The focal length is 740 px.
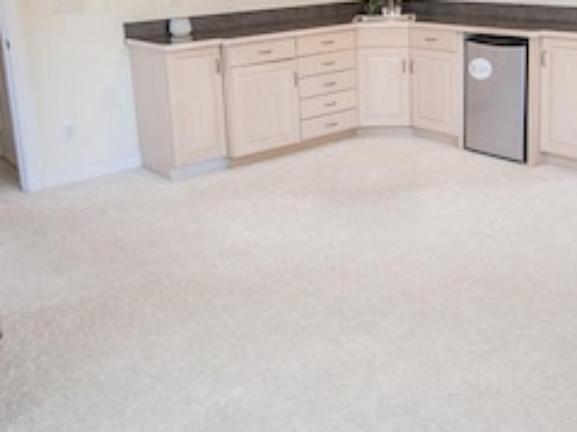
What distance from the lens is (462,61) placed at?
5.02 m

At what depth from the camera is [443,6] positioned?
573 centimetres

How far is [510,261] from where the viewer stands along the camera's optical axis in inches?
138

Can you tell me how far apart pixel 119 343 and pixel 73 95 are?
7.72 feet

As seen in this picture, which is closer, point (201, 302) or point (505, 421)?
point (505, 421)

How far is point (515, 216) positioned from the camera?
13.2ft

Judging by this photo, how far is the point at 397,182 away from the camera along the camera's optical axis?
15.4 ft

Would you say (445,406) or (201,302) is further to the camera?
(201,302)

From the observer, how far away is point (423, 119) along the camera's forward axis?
18.0 feet

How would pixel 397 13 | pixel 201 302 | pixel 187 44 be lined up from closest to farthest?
1. pixel 201 302
2. pixel 187 44
3. pixel 397 13

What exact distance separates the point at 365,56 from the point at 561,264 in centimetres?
261

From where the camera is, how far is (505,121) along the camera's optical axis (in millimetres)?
4818

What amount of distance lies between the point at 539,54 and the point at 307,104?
169 cm

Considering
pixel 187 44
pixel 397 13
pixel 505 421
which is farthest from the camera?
pixel 397 13

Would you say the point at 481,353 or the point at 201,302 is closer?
the point at 481,353

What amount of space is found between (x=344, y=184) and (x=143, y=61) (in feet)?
5.09

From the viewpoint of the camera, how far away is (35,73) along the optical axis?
475 cm

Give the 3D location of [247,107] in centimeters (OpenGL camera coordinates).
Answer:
(-26, 75, -505)

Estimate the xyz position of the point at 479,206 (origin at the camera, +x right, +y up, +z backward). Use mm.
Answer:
(1107, 59, -4199)

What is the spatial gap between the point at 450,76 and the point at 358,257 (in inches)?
81.0

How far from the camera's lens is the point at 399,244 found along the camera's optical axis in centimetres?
378

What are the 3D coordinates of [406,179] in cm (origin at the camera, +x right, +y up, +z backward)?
(77, 24, -472)

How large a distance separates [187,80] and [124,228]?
42.6 inches
